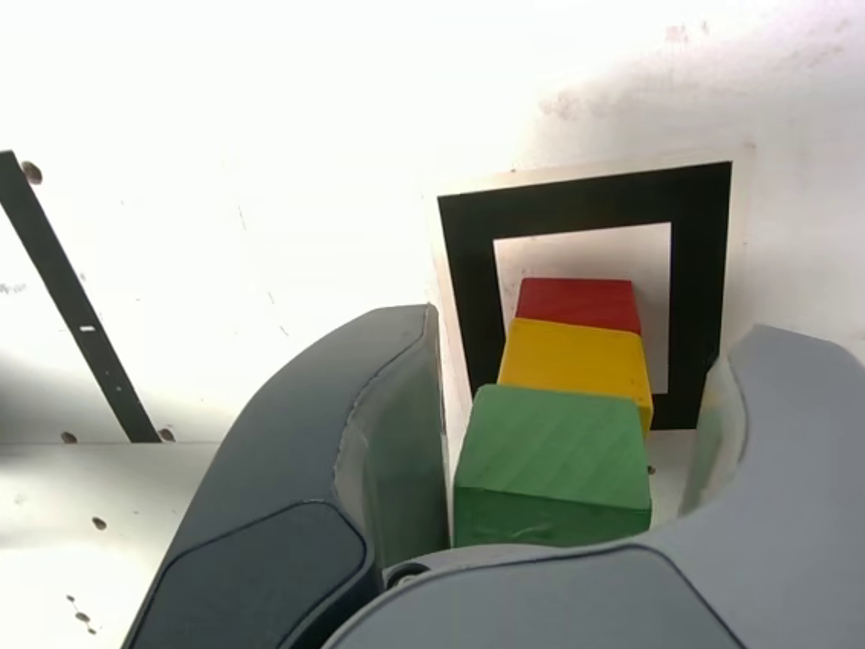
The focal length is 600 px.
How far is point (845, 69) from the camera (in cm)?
17.0
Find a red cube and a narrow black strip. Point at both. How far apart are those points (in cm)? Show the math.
Red cube: at (586, 303), depth ≈ 20.2 cm
Narrow black strip: at (5, 177), depth ≈ 24.8 cm
Difference in the image plane ≈ 23.8 cm
Depth difference = 24.8 − 20.2 = 4.6 cm
Total distance = √(difference in the image plane² + depth difference²) = √(23.8² + 4.6²) = 24.2 cm
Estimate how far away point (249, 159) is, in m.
0.222
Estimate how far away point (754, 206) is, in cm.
19.4
